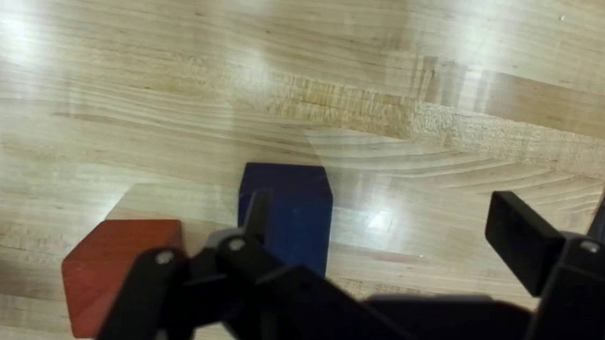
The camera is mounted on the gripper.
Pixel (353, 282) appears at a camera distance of 28 centimetres.
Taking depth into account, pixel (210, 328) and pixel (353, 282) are 11 centimetres apart.
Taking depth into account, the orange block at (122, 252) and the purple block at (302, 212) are 10 centimetres apart.
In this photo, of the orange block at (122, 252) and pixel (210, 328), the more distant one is pixel (210, 328).
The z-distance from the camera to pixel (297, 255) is 22 centimetres.
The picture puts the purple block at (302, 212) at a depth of 21 centimetres.
